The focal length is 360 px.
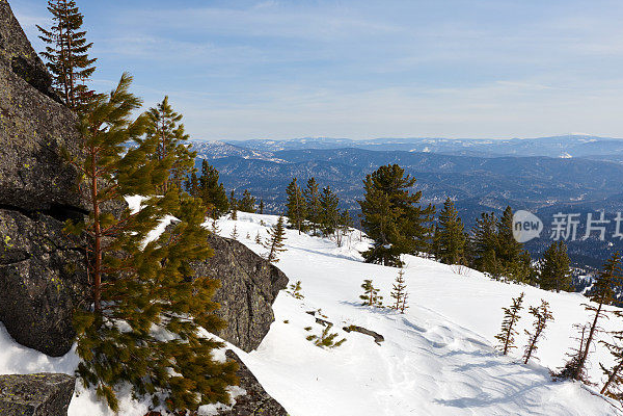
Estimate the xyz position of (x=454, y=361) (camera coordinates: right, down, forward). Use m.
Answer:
(5.57, 5.98, 13.51)

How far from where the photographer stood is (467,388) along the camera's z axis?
1172cm

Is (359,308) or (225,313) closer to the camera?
(225,313)

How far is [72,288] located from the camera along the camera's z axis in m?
6.43

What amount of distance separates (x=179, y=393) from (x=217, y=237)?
4.74 meters

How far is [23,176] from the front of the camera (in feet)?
19.9

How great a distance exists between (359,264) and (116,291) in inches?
1050

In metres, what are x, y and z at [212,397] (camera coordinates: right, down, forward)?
(-1.76, 3.39, 6.35)

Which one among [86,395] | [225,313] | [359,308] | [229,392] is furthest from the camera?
[359,308]

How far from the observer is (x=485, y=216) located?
5808cm

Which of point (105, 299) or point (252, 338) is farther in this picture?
point (252, 338)

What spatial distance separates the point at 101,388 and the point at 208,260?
388 cm

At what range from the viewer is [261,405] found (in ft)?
22.7

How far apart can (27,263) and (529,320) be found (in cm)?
2434

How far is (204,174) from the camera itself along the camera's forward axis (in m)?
55.5

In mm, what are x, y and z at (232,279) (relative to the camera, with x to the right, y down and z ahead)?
(-2181, 1994, 10017)

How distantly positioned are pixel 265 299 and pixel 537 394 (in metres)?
9.22

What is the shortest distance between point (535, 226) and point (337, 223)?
3310cm

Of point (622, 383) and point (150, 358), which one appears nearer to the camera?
point (150, 358)

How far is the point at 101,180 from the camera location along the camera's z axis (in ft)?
23.8

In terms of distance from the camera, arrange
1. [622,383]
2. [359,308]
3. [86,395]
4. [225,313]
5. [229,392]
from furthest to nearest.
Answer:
[359,308] → [622,383] → [225,313] → [229,392] → [86,395]

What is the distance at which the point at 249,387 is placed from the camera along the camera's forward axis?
284 inches

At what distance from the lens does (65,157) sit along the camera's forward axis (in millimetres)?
6485
